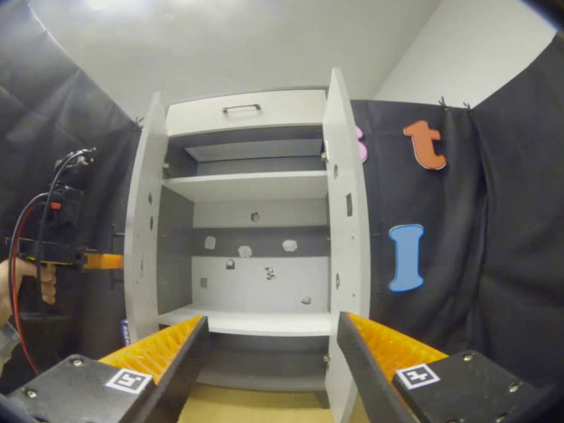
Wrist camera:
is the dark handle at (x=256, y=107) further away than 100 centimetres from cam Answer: No
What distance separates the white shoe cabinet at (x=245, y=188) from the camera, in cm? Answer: 69
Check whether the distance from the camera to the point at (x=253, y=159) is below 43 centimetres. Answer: No
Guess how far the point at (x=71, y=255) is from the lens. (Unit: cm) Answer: 21
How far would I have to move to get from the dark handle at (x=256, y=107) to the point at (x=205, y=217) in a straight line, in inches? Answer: 19
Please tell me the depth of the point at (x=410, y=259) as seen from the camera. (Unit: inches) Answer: 35
